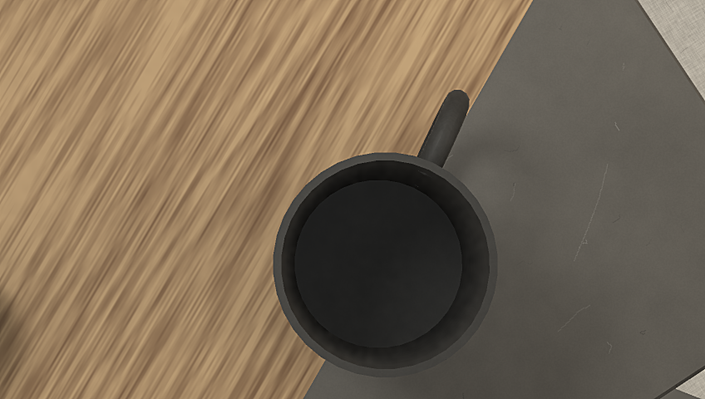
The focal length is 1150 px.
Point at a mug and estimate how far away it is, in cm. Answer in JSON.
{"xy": [388, 258], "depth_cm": 52.4}
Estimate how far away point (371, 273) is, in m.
0.524
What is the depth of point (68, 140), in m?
0.531
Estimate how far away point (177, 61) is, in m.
0.533
